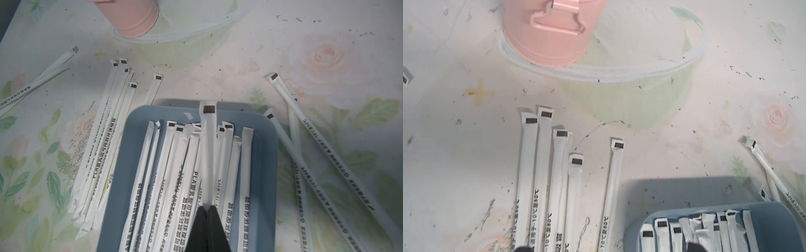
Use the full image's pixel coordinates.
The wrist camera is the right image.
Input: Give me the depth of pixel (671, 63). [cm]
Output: 32.7
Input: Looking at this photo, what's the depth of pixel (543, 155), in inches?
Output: 9.6
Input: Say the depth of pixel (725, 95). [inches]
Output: 13.7
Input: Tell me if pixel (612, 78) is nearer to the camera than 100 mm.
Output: nope
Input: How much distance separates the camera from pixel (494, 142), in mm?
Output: 234
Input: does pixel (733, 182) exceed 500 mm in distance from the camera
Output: nope
